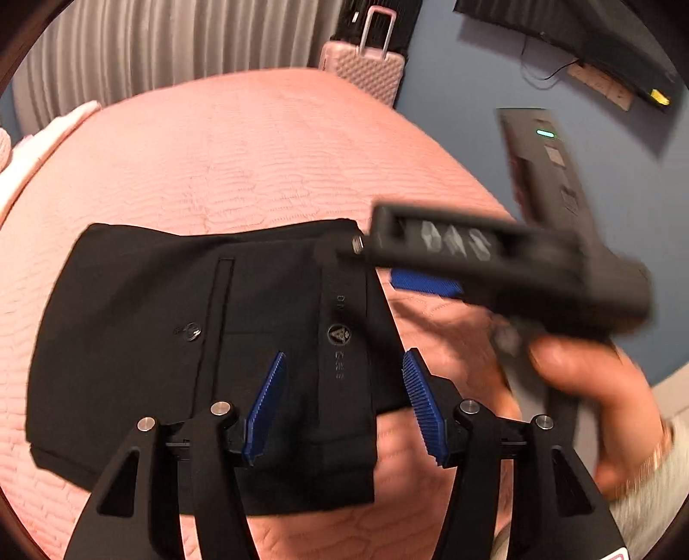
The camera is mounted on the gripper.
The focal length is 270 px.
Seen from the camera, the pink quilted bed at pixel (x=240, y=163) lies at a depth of 36 centimeters.
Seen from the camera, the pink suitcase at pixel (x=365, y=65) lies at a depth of 104 centimeters.
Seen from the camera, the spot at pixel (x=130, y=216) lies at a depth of 26 centimeters.
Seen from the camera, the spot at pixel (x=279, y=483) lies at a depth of 15 centimeters.
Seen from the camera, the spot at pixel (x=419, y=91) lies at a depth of 111 centimeters.
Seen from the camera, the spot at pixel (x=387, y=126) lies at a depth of 56 centimeters.
